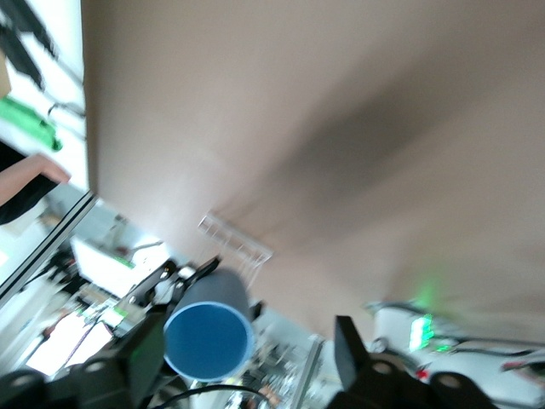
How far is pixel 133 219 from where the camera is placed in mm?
1271

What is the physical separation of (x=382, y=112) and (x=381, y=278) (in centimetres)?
49.5

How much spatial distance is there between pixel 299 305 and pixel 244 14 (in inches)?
41.06

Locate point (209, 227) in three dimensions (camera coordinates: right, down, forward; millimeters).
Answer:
(-197, 67, 1004)

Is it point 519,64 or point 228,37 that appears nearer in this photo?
point 519,64

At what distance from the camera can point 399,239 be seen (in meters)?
0.66

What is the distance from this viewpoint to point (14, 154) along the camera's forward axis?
121.8 cm

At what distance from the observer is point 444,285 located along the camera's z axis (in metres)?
0.72

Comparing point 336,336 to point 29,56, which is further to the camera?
point 29,56

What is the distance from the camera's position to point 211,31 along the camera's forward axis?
46.4 centimetres

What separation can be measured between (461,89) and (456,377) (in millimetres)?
377

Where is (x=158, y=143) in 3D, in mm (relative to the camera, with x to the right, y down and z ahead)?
(-266, -143, 756)

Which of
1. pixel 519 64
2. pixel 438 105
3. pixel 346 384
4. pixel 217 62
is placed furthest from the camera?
pixel 217 62

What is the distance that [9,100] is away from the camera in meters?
0.88

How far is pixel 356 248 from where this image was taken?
2.483 ft

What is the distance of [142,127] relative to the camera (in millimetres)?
733

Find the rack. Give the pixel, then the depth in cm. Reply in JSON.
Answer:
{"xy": [235, 238], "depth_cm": 98.2}

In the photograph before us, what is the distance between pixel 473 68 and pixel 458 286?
1.657 feet
